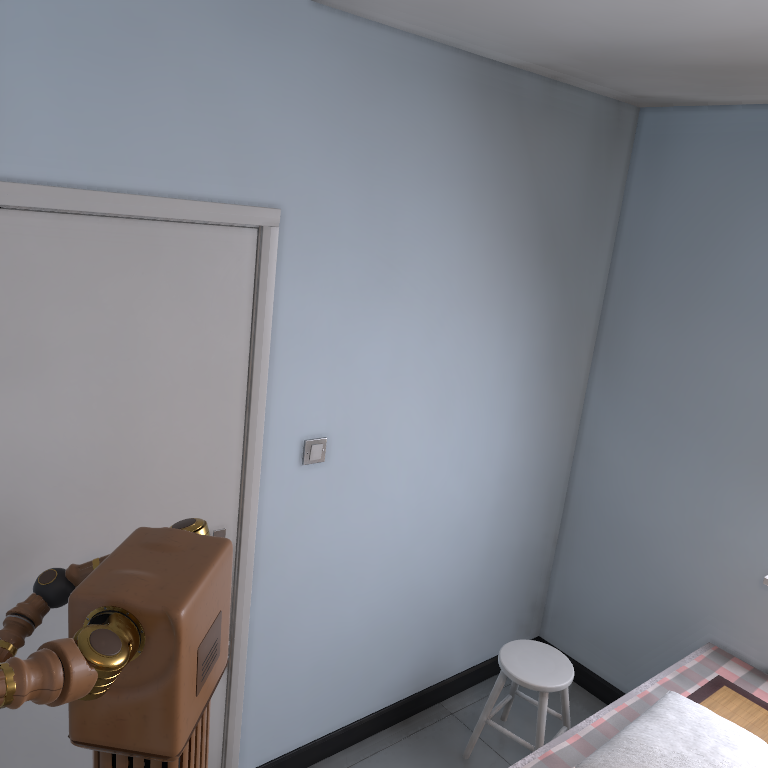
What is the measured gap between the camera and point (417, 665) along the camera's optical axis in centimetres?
297.0

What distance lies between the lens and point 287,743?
2599 mm

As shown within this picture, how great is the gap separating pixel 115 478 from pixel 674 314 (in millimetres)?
2202

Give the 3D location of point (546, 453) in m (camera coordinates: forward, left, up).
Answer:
(3.155, -0.727, -0.311)

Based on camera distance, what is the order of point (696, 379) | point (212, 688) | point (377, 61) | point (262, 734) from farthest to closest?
point (696, 379) → point (262, 734) → point (377, 61) → point (212, 688)

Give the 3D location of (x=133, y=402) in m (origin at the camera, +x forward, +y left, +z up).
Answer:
(1.882, 0.668, -0.049)

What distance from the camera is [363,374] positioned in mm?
2359

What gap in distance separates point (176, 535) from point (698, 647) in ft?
7.54

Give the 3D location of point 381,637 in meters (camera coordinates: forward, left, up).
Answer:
(2.776, 0.010, -0.997)

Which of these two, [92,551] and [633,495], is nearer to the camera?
[92,551]

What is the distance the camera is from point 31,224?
161.6 centimetres

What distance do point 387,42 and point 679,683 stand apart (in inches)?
93.90

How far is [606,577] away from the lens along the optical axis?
10.520 feet

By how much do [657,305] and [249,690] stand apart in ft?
7.10

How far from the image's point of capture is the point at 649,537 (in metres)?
3.03

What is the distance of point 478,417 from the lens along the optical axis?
279.3 cm

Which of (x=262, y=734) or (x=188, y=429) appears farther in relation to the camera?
(x=262, y=734)

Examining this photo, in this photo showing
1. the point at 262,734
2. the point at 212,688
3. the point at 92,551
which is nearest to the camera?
the point at 212,688

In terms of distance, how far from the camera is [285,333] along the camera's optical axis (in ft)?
6.96

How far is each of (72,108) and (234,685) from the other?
5.917ft

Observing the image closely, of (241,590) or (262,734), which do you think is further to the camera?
(262,734)

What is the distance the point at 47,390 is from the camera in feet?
5.69

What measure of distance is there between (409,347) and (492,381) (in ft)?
1.60
